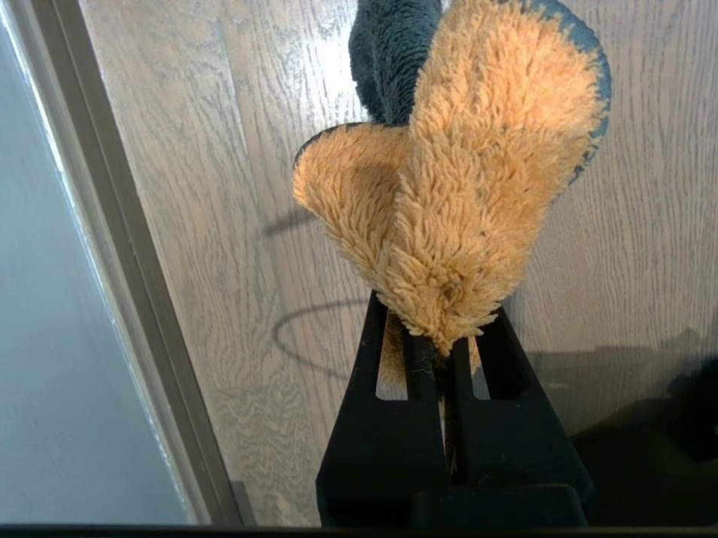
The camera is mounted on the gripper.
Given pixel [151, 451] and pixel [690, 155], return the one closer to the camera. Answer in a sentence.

Pretty sure it's pixel [690, 155].

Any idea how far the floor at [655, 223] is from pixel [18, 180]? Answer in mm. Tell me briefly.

Roughly 540 millimeters.

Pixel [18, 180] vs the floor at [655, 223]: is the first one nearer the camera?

yes

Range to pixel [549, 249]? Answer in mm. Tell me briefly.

Close to 474 millimeters.

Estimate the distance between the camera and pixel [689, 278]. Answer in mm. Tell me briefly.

Estimated at 473 millimeters.

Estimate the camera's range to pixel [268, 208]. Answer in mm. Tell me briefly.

480 millimeters, roughly.

